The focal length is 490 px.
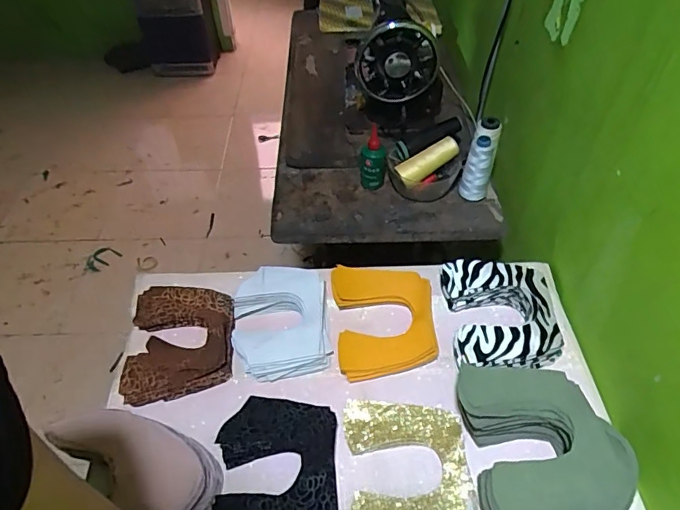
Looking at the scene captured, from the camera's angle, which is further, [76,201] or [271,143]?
[271,143]

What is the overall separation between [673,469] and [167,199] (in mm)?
1934

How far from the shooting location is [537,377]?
55.2 centimetres

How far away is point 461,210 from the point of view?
85.8 centimetres

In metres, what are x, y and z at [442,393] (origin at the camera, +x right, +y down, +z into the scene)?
(0.131, 0.178, 0.633)

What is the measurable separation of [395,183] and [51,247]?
1.583 meters

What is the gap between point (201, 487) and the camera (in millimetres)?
511

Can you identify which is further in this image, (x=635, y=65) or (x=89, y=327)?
(x=89, y=327)

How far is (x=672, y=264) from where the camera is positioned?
48.0cm

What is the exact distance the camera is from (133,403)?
2.002ft

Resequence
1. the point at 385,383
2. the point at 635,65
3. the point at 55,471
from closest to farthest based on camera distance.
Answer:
1. the point at 55,471
2. the point at 635,65
3. the point at 385,383

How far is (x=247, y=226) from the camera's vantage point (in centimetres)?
190.4

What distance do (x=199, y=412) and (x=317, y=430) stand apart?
150 mm

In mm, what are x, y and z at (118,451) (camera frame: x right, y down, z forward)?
(-236, 209, 526)

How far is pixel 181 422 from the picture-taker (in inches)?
23.28

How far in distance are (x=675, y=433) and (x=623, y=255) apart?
19.3 cm

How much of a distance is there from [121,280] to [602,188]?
1.592 metres

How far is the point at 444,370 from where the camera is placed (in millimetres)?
641

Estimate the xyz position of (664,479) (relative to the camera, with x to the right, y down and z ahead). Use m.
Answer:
(0.325, 0.225, 0.494)

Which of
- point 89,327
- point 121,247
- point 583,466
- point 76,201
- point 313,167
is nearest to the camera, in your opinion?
point 583,466

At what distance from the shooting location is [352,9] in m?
1.370

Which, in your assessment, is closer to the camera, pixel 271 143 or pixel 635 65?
pixel 635 65

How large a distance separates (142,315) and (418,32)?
608mm
